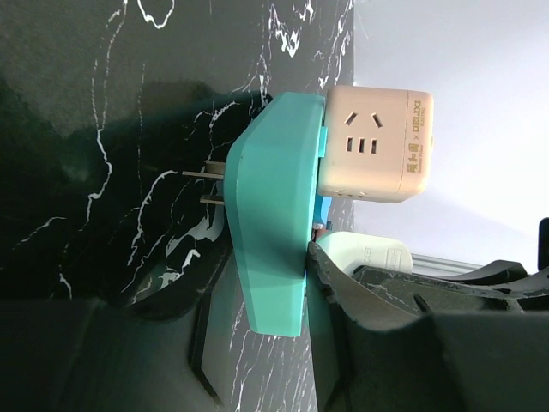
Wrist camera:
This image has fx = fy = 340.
Point (203, 69) is how far from the camera in millimetres?
140 millimetres

camera distance: point (328, 39) less than point (376, 118)? Reply YES or NO.
NO

checking depth order, point (248, 31) or point (343, 380) nearer the camera?
point (343, 380)

Work out how far point (396, 107) is from the camera's viewpoint. [millimetres]
176 millimetres

What's the distance to point (374, 254) from the camera position in millimetres?
191 millimetres

